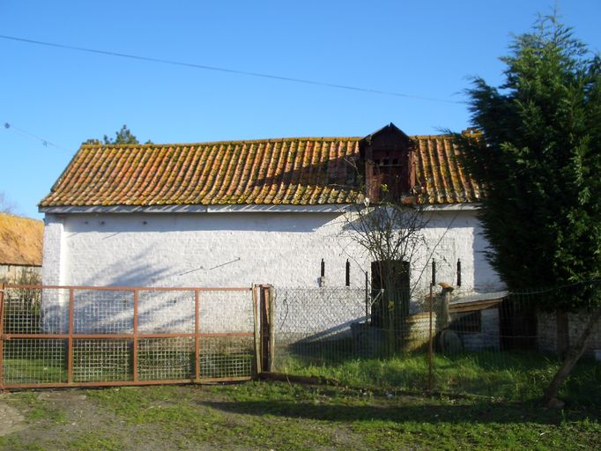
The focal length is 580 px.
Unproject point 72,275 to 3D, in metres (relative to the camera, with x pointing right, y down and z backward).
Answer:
(-6.01, 1.31, -15.39)

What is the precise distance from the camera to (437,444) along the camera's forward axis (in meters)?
6.82

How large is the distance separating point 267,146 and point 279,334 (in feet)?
22.1

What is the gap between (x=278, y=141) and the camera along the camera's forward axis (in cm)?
1742

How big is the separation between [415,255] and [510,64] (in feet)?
17.9

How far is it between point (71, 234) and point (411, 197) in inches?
351

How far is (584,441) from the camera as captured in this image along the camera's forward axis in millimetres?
6789

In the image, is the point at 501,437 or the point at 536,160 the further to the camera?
the point at 536,160

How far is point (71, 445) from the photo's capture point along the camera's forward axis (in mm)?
7051

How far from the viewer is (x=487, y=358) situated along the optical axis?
10305 mm

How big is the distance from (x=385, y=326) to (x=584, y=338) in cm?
406

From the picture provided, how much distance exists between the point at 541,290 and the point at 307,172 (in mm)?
7681

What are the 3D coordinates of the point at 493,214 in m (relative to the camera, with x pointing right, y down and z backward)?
(3.33, -0.19, -10.04)

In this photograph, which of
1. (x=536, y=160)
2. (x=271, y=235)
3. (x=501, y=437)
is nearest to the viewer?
(x=501, y=437)

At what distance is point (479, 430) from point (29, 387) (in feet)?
24.2

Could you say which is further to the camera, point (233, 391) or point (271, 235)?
point (271, 235)

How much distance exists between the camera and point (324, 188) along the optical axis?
14.9 metres

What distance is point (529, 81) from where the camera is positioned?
376 inches

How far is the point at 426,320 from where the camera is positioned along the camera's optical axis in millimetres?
11641

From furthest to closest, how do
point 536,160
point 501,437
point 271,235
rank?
point 271,235
point 536,160
point 501,437

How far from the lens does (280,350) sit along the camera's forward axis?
37.0ft

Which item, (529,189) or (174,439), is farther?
(529,189)

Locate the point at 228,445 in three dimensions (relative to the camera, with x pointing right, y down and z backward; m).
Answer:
(-0.86, 2.64, -7.01)
